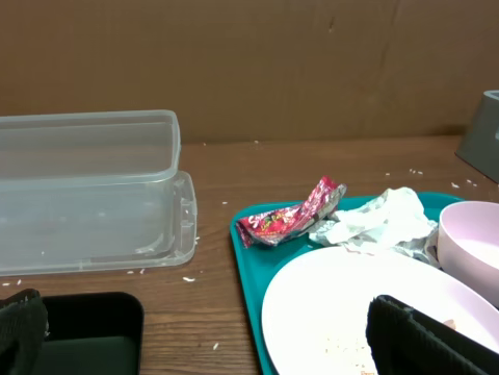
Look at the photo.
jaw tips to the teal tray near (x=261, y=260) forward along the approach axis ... 8.2 inches
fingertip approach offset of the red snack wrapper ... 9.4 inches
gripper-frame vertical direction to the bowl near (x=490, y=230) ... down
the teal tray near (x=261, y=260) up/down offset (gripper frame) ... 5.8 inches down
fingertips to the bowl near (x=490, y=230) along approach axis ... 8.7 inches
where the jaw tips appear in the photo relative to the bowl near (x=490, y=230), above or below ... below
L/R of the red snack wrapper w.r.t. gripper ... right
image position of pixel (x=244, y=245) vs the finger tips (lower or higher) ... higher
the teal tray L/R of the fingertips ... right
